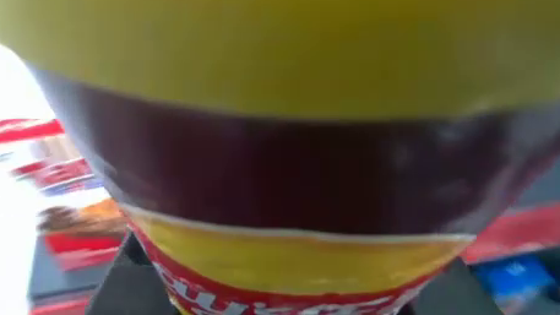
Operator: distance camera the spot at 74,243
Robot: 0.26 m
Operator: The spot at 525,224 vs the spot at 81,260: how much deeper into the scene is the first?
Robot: 0.12 m
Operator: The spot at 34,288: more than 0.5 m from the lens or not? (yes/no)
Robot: No
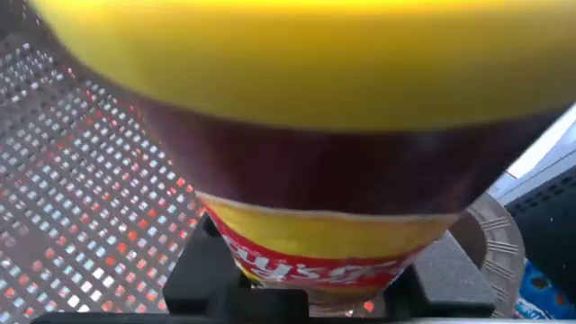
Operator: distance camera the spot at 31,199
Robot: 0.25 m
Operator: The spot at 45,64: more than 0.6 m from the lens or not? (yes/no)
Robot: No
